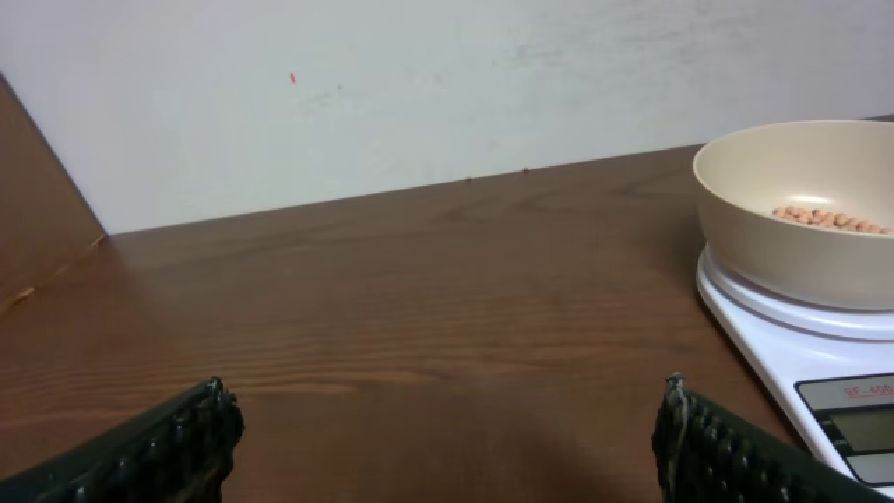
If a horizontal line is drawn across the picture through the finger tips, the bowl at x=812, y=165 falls above it.
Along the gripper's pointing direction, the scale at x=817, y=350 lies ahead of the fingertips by 0.138 metres.
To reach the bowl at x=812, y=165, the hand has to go right.
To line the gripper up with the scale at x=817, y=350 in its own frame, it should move 0.213 metres to the right and 0.092 metres down.
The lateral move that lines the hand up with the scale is 0.213 metres to the right.
